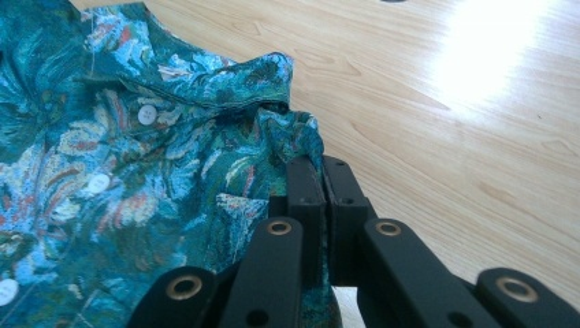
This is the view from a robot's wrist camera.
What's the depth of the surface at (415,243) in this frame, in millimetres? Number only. 65
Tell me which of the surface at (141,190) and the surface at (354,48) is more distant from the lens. surface at (354,48)
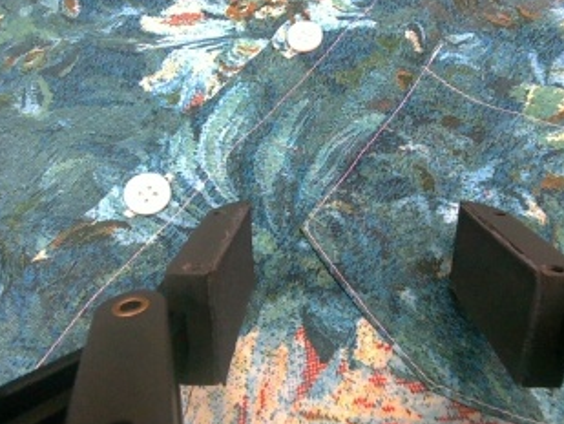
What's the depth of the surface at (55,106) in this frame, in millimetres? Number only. 164
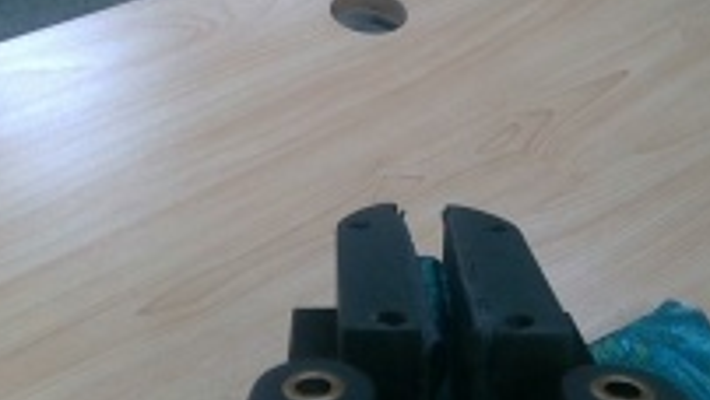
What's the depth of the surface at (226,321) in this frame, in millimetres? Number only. 318
